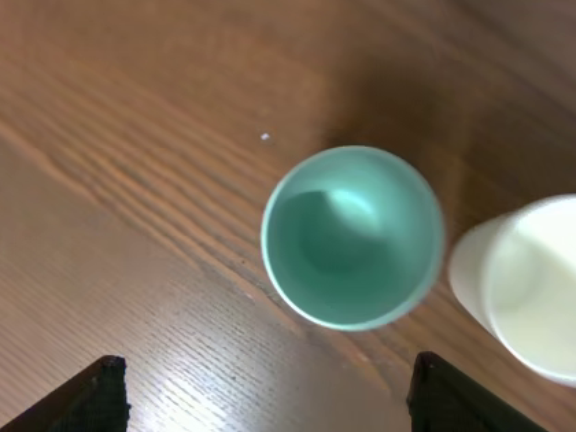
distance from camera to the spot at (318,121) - 0.279 m.
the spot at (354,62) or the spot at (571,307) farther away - The spot at (354,62).
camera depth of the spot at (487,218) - 0.273 m.
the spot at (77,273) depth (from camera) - 0.281 m.
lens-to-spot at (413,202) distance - 0.213 m.
